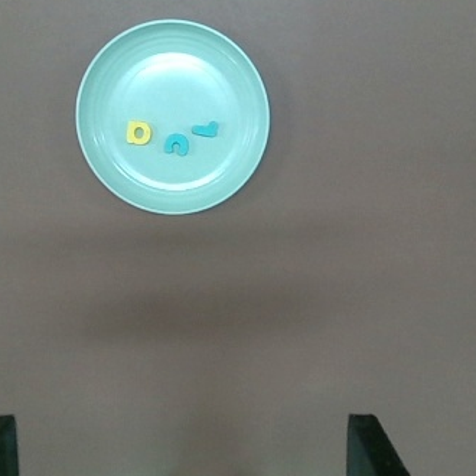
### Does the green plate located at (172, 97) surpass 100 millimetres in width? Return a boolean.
true

